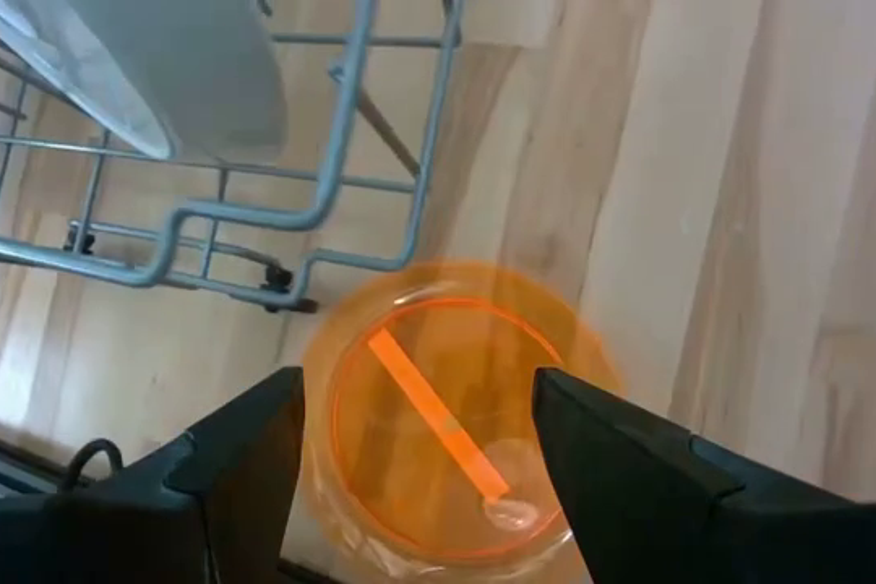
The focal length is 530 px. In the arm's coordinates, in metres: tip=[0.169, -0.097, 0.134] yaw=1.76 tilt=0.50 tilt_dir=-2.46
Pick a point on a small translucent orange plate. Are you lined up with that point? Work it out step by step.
Small translucent orange plate: at (453, 411)
Going straight down, the gripper lands at: (472, 363)
Gap right in the image: about -0.009 m
Gap up in the image: about -0.023 m
Image right, in the arm's axes = (cos(yaw), sin(yaw)) = (cos(1.76), sin(1.76)) = (-0.188, 0.982)
Image up, in the arm's axes = (-sin(yaw), cos(yaw)) = (-0.982, -0.188)
Move = gap right * image right + gap up * image up = -0.009 * (-0.188, 0.982) + (-0.023) * (-0.982, -0.188) = (0.024, -0.005) m
Target = tip + move = (0.169, -0.097) + (0.024, -0.005) = (0.193, -0.102) m
Length of the move = sqrt(0.024^2 + (-0.005)^2) = 0.025 m
Lined up (within 0.02 m)? 0.025 >= 0.02, so no
